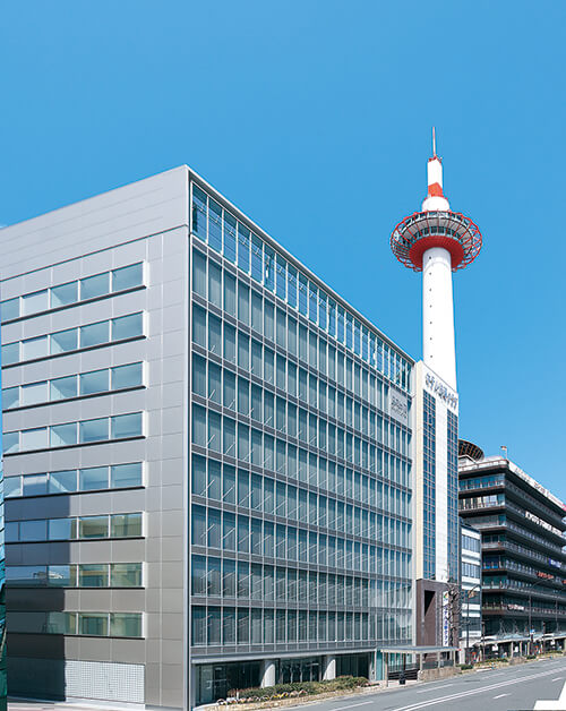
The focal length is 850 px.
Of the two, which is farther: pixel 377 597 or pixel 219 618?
pixel 377 597

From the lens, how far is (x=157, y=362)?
166ft

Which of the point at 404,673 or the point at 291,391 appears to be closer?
the point at 291,391

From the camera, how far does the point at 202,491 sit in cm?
5006

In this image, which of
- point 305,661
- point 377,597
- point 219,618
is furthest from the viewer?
point 377,597

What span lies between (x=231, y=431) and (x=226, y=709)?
16315 mm

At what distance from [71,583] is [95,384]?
39.4ft

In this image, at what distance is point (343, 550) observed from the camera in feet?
224

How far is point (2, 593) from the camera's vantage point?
35.3 metres

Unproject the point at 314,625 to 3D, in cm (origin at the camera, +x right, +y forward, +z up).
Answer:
(226, 6184, -1964)

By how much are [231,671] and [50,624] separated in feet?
37.3

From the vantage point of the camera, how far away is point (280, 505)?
5903 centimetres

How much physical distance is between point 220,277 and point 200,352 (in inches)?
228

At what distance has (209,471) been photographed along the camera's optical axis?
168 ft

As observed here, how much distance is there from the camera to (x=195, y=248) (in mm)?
51500

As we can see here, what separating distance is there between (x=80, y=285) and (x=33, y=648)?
22.5 meters

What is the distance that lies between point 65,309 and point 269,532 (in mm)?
19996

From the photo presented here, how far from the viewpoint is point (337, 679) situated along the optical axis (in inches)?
2463

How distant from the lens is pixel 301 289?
65750 mm

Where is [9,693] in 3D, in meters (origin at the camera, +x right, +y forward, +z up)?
(-16.67, 51.84, -20.61)

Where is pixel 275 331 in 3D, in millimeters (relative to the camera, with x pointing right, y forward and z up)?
(-525, 60625, 1736)

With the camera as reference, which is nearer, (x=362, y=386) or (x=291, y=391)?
(x=291, y=391)

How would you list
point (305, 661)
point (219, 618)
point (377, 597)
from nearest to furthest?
point (219, 618) < point (305, 661) < point (377, 597)
